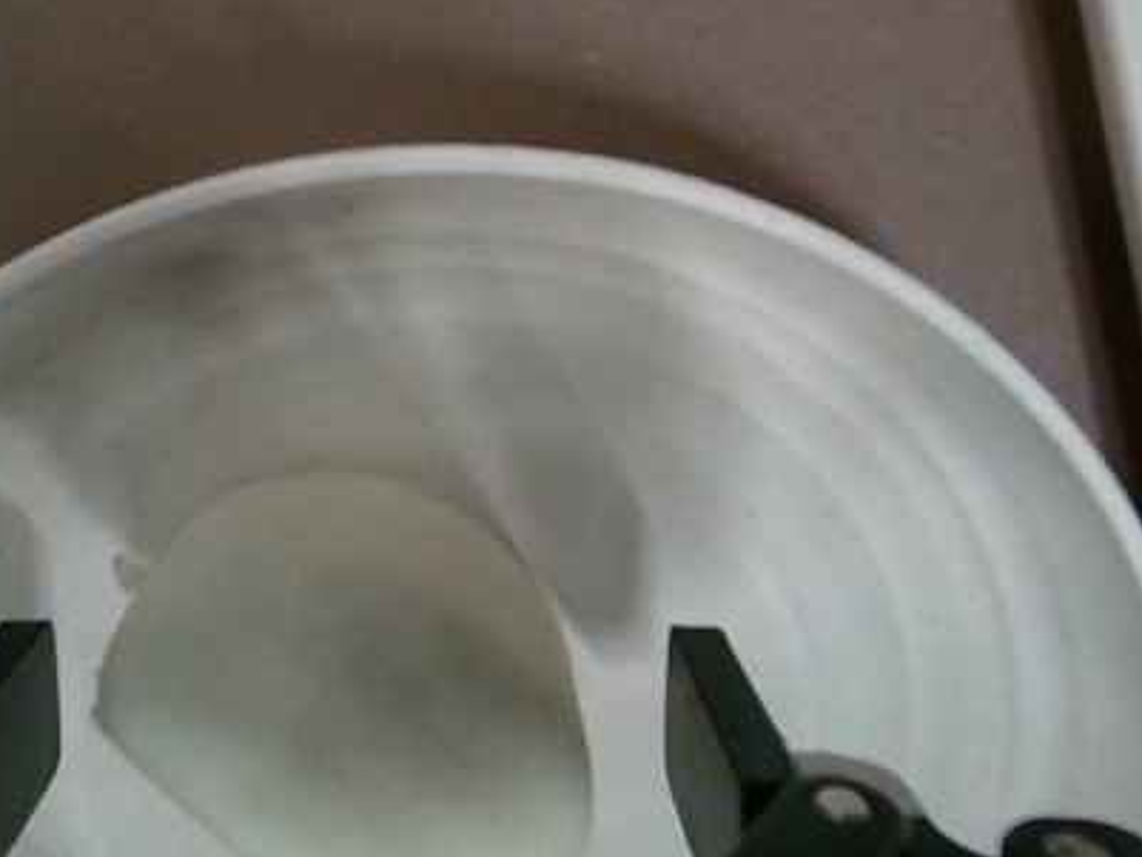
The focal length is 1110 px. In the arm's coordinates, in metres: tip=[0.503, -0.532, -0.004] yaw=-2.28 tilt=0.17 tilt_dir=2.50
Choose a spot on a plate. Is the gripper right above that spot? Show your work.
Plate: pixel (721, 422)
Spot straight below the gripper: (361, 697)
Gap right in the picture ≈ 0.050 m
Gap up in the picture ≈ 0.044 m
Picture right, in the arm's axes = (cos(yaw), sin(yaw)) = (cos(-2.28), sin(-2.28)) = (-0.651, -0.759)
Picture up, in the arm's axes = (-sin(yaw), cos(yaw)) = (0.759, -0.651)
Move = gap right × picture right + gap up × picture up = 0.050 × (-0.651, -0.759) + 0.044 × (0.759, -0.651) = (0.001, -0.067) m
Goal = tip + move = (0.503, -0.532) + (0.001, -0.067) = (0.504, -0.599) m
Length of the move = √(0.001² + (-0.067)²) = 0.067 m
Lined up (within 0.02 m)? 0.067 ≥ 0.02, so no
